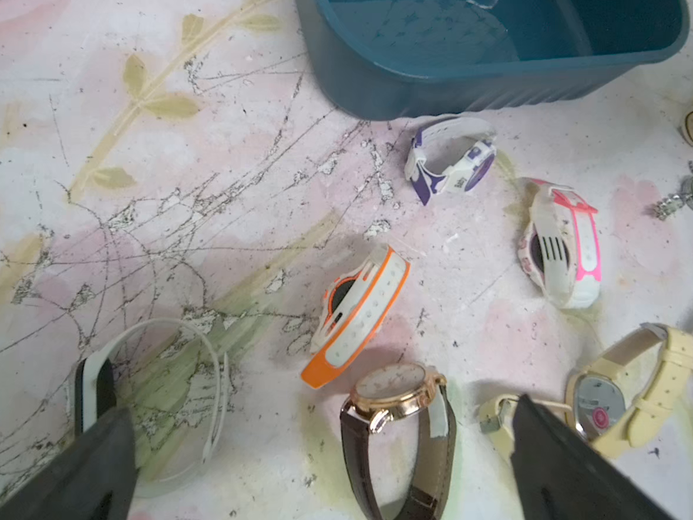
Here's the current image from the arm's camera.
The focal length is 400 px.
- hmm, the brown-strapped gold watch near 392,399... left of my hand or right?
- Right.
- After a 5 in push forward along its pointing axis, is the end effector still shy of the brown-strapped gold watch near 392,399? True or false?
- False.
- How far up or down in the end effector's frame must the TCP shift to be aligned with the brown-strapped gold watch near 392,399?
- Down 2.3 in.
